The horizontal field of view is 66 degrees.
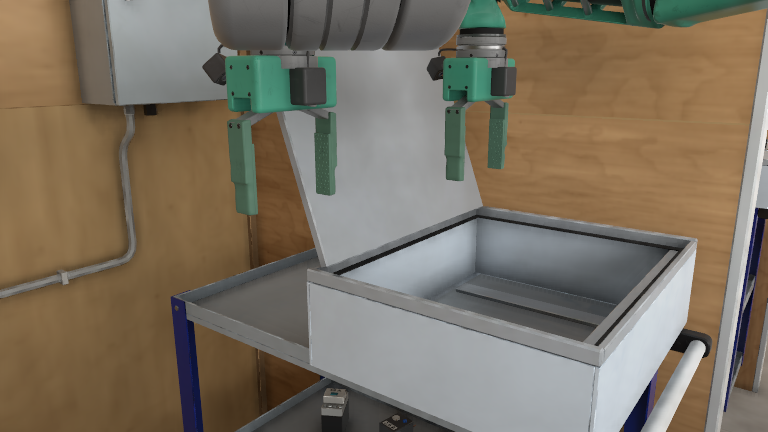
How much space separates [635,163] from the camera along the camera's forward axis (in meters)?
1.008

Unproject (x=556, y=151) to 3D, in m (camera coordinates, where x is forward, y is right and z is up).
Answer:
(1.088, 0.320, 0.120)

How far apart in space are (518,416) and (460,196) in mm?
501

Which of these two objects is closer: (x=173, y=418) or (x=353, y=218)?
(x=353, y=218)

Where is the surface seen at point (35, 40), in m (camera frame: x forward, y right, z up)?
(1.153, -0.685, 0.345)

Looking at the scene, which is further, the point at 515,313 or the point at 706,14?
the point at 515,313

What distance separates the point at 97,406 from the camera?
1.371 m

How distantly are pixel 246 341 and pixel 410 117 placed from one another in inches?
18.06

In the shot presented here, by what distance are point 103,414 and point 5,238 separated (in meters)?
0.488

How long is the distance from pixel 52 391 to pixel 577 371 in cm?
117.9

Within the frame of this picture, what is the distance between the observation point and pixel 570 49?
3.399ft

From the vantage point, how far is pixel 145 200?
4.564 ft

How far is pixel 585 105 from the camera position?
40.93 inches

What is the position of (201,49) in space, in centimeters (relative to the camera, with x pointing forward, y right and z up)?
(128.1, -39.8, 36.3)

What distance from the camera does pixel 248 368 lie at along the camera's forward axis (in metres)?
1.736

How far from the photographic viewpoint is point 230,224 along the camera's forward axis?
1604 mm

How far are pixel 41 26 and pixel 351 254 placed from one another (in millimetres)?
834

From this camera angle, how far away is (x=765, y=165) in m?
1.682

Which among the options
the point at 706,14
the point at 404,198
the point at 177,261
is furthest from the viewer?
the point at 177,261

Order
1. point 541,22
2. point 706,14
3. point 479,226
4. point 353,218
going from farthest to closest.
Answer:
point 479,226, point 541,22, point 353,218, point 706,14

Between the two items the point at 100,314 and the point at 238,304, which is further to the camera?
the point at 100,314

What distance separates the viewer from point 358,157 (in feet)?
2.852

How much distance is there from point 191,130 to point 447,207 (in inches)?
30.06
